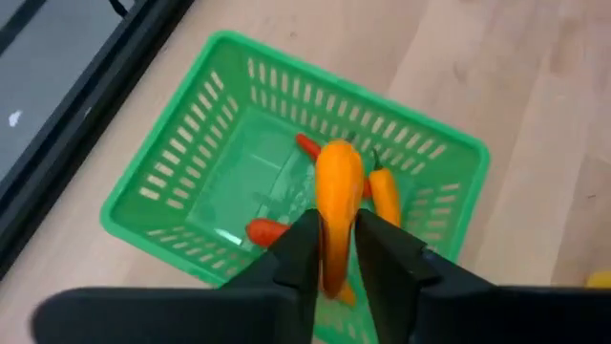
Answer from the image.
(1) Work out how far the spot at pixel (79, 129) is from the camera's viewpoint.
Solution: The camera is 19.0 centimeters from the spot at pixel (79, 129).
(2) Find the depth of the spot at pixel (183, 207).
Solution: Close to 18.3 centimeters.
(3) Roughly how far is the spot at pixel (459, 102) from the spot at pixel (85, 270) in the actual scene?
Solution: Close to 26.5 centimeters.
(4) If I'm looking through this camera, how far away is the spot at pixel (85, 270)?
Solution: Looks like 18.3 centimeters.
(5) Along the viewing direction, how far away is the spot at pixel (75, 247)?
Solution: Roughly 18.6 centimeters from the viewpoint.
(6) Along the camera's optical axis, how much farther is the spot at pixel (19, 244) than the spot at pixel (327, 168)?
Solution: That's about 7.0 centimeters.
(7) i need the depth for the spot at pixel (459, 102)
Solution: Maybe 21.6 centimeters.
